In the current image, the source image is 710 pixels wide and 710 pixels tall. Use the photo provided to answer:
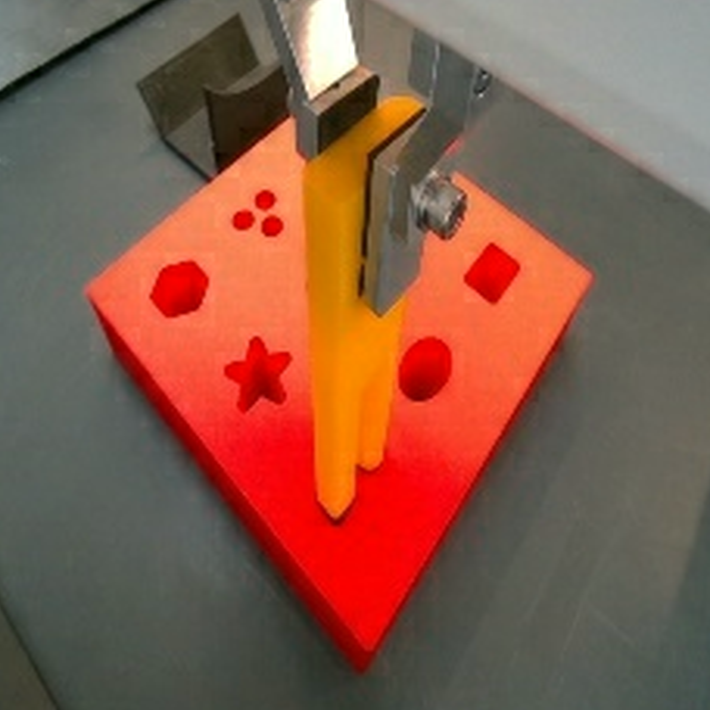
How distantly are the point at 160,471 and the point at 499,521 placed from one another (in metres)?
0.208

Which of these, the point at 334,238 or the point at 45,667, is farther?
the point at 45,667

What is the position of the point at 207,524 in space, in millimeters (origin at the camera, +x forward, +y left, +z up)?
(284, 88, -75)

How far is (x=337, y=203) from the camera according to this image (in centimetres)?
12.2

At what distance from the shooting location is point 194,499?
11.39 inches

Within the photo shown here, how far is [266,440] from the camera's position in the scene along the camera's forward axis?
10.07 inches

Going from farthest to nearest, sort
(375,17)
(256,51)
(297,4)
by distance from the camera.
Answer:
(375,17)
(256,51)
(297,4)

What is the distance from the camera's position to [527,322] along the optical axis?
0.301 m

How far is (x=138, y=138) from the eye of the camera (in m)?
0.430

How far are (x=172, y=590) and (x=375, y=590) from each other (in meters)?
0.119

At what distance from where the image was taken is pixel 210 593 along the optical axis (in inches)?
10.51

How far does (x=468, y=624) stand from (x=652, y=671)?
0.098 metres

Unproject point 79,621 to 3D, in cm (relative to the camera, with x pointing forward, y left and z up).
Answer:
(25.5, 15.0, -10.9)

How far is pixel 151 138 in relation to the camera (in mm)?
432

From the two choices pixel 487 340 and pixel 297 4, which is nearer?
pixel 297 4

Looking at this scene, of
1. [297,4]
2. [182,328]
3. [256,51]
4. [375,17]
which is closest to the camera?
[297,4]

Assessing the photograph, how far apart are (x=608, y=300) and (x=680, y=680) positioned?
0.198 m

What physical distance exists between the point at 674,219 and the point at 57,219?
51.4 cm

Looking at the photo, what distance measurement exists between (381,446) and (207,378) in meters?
0.104

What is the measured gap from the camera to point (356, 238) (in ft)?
0.438

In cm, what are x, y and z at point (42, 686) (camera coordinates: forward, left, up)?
(23.3, 15.6, -12.4)

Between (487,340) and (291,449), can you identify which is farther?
(487,340)

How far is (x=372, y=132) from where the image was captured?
13.4 cm
